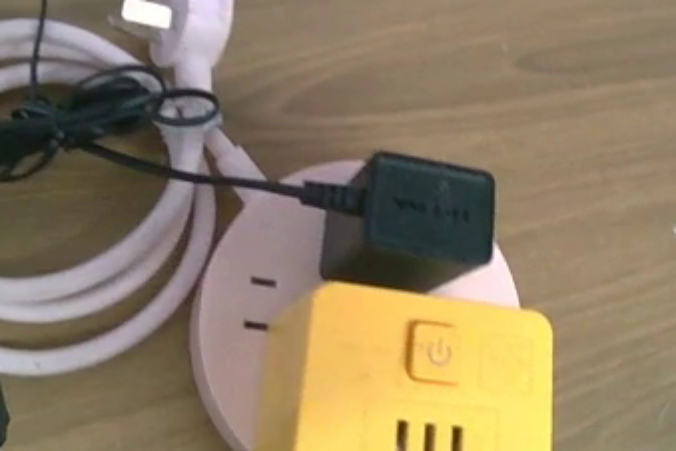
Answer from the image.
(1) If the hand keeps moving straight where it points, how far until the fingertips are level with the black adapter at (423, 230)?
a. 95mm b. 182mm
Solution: a.
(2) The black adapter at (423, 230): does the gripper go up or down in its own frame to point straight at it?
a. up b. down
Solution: b.
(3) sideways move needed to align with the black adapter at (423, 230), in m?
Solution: right 0.015m
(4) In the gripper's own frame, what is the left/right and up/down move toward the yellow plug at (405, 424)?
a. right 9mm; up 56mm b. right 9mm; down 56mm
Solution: b.
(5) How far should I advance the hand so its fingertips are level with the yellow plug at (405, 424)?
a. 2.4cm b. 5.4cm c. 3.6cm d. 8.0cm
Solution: b.
